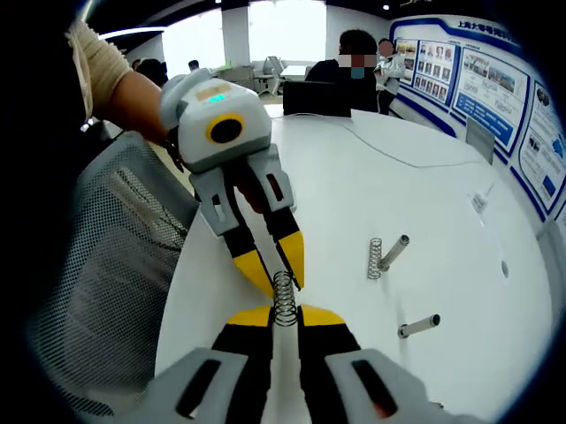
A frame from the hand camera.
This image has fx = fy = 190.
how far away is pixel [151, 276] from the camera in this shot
202 mm
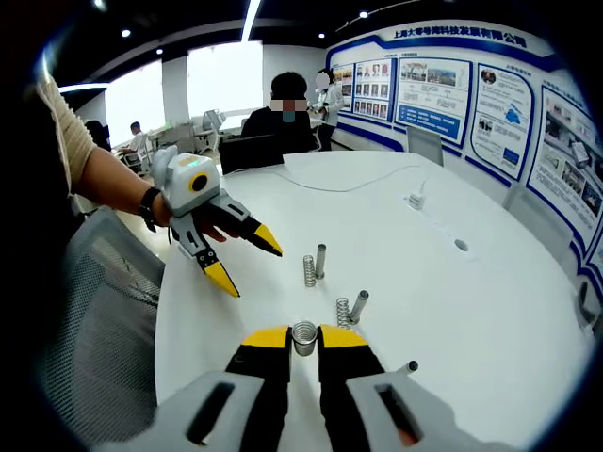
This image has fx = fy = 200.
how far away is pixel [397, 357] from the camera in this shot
186 mm
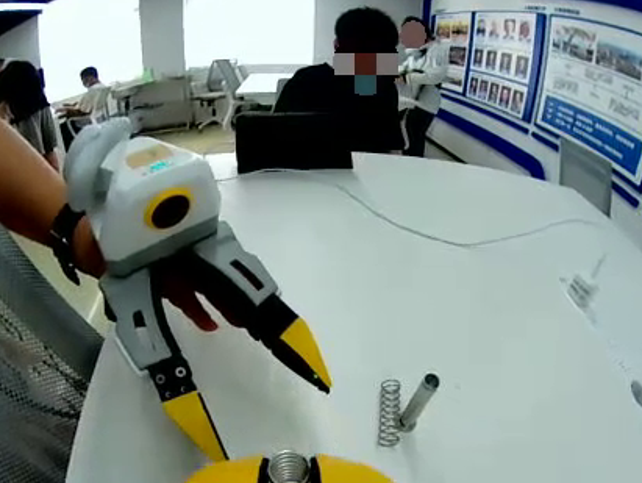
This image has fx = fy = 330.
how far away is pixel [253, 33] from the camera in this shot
3659 mm
